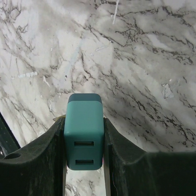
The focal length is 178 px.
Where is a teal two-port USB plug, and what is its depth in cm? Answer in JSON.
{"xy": [83, 130], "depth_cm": 11.1}
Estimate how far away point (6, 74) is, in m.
0.314
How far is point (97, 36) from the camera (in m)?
0.164
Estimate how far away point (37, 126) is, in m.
0.278
